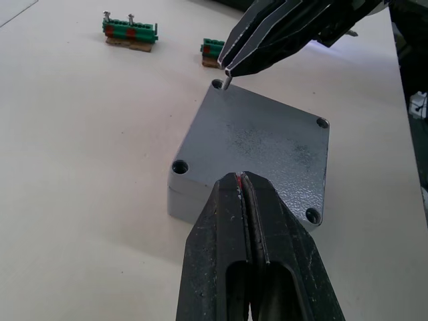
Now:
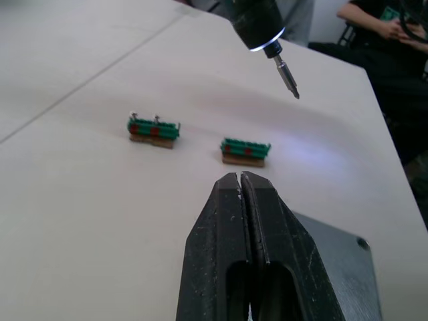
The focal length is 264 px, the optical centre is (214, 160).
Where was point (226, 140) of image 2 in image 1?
[205, 40]
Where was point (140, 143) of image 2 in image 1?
[117, 47]
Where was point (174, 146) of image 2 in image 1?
[152, 49]
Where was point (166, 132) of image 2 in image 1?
[143, 34]
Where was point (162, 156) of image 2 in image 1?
[140, 59]
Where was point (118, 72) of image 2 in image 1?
out of view
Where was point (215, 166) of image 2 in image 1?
[196, 70]
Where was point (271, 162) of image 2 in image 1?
hidden
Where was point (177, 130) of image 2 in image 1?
[154, 31]
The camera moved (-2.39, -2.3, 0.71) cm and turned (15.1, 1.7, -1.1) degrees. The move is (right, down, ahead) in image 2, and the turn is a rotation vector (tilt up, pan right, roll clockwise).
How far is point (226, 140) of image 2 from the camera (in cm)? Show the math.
Match in image 1: (205, 40)
Lens distortion: small
Corrected for the turn = (205, 40) rotated by (-15.1, -1.7, 1.1) degrees = (200, 116)
Disparity in x = 200 − 226 = -26 px
Pixels from centre = 200 − 214 = -14 px
Depth = (focal length × move right − pixels from centre × move ahead) ÷ disparity = (264 × (-2.39) − (-14) × 0.71) ÷ (-26) = (-630.96 − (-9.94)) ÷ (-26) = -621.02 ÷ (-26) = 23.9 cm
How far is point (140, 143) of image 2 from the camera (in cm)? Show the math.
Match in image 1: (117, 47)
Lens distortion: small
Corrected for the turn = (117, 47) rotated by (-15.1, -1.7, 1.1) degrees = (117, 120)
Disparity in x = 117 − 140 = -23 px
Pixels from centre = 117 − 214 = -97 px
Depth = (focal length × move right − pixels from centre × move ahead) ÷ disparity = (264 × (-2.39) − (-97) × 0.71) ÷ (-23) = (-630.96 − (-68.87)) ÷ (-23) = -562.09 ÷ (-23) = 24.4 cm
